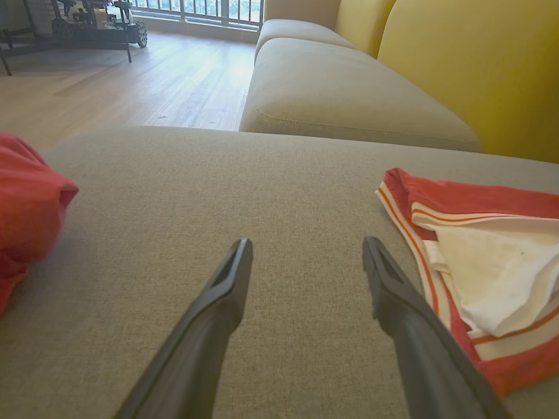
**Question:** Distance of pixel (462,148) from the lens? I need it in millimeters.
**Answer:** About 623 millimeters.

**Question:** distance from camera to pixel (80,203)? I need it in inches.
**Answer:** About 10 inches.

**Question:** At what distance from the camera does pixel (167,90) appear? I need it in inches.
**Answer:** About 64 inches.

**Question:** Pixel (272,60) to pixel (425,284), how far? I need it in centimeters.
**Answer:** About 90 centimeters.

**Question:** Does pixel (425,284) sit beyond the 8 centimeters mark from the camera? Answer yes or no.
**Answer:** Yes.

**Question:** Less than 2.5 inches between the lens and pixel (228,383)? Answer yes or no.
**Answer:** No.

